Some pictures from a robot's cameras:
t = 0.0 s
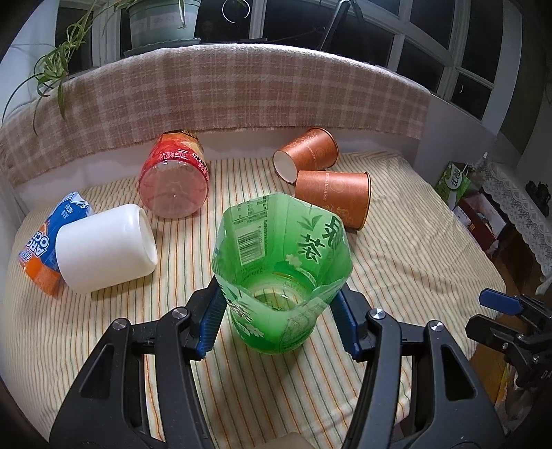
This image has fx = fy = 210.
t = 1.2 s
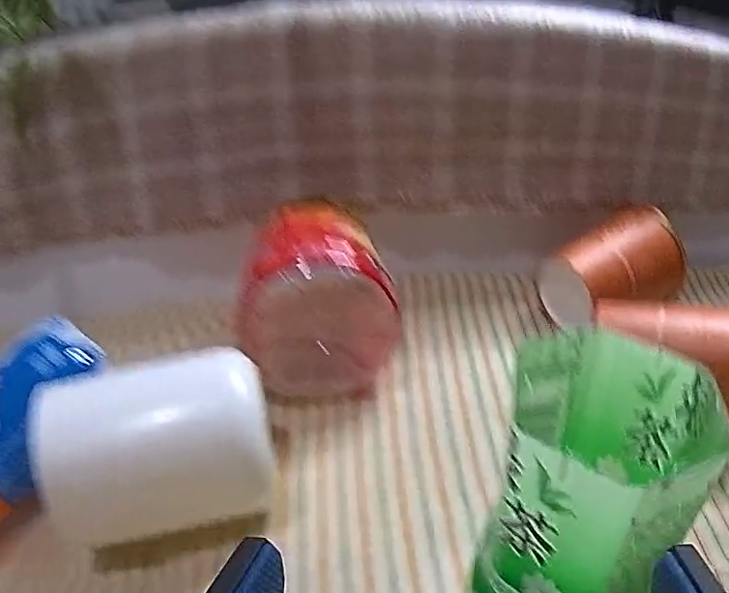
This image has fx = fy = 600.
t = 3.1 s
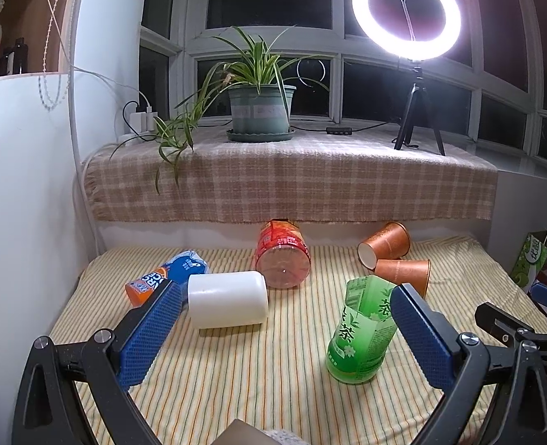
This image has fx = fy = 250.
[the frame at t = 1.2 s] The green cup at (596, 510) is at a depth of 12 centimeters.
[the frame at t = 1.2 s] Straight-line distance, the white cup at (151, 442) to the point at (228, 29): 24 centimeters.
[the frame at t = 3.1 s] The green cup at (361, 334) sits 20 centimeters from the camera.
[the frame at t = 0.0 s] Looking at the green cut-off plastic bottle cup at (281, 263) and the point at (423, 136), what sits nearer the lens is the green cut-off plastic bottle cup at (281, 263).
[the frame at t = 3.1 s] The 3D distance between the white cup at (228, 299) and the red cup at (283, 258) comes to 11 centimeters.
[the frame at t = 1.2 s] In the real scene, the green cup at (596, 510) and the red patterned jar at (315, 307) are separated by 19 centimeters, point to point.
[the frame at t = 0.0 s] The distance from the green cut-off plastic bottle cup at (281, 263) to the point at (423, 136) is 56 centimeters.
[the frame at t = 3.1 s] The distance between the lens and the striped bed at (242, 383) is 24 centimeters.
